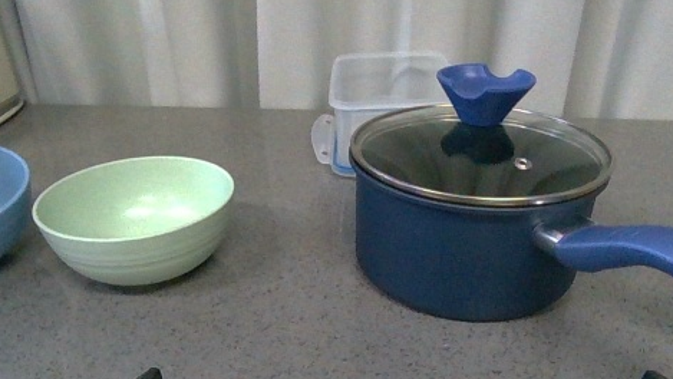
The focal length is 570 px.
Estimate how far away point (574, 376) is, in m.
0.314
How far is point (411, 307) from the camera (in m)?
0.368
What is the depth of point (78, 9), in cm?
68.8
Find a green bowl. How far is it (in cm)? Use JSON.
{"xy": [131, 221], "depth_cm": 43.9}
